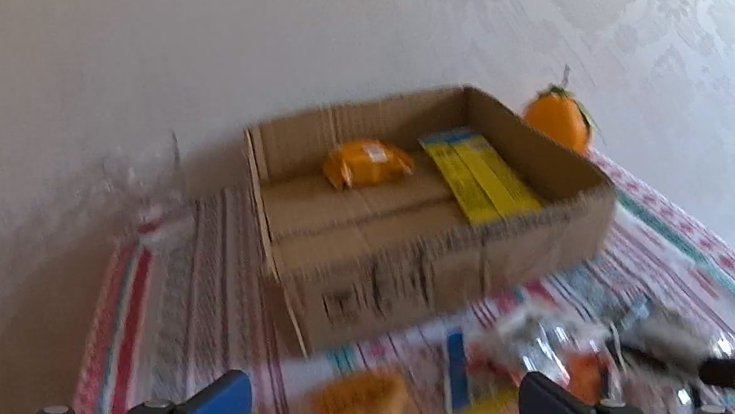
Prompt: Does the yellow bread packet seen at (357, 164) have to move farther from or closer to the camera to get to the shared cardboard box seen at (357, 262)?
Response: closer

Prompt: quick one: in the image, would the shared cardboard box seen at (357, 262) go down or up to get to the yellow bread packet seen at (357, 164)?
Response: up

